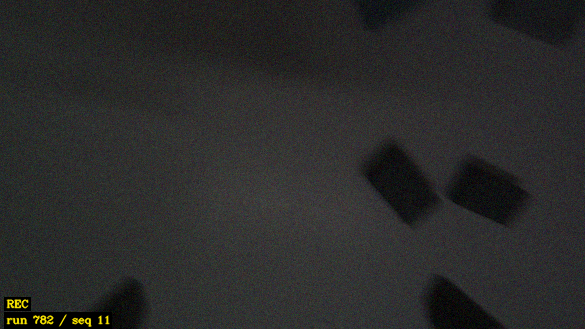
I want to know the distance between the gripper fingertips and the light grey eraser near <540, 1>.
7.0 in
